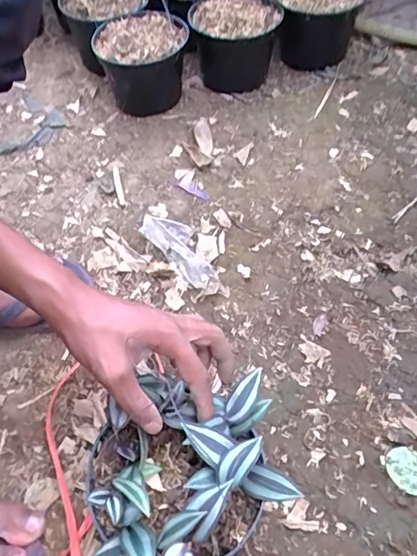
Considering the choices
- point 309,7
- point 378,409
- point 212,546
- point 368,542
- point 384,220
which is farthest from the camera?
point 309,7

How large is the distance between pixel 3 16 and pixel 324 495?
51.8 cm

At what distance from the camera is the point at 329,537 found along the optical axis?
456 mm

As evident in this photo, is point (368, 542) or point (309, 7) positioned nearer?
point (368, 542)

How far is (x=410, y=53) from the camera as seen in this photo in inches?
34.12

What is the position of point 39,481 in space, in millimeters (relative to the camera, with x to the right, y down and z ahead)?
(-176, 212, 489)

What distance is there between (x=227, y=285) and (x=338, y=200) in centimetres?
21.0

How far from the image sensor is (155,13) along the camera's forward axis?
787 mm

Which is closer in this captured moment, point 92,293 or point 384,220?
point 92,293

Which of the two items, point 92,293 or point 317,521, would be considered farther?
point 317,521

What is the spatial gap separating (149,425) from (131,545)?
0.288 feet

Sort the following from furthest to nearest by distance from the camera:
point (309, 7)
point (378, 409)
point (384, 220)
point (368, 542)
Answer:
point (309, 7) > point (384, 220) > point (378, 409) > point (368, 542)

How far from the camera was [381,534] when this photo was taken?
17.99 inches

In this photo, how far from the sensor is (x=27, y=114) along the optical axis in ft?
2.683

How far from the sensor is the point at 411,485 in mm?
481

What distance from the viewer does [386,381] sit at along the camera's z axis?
0.538m

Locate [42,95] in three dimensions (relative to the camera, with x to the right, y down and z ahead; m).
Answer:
(-0.290, -0.317, 0.851)

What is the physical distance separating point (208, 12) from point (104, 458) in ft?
2.226

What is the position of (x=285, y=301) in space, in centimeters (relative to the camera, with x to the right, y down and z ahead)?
(9.5, 3.0, 60.3)

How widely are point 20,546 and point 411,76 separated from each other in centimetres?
86.8

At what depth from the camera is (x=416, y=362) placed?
0.548m

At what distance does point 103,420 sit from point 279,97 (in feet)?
1.936

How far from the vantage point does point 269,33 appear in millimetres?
742
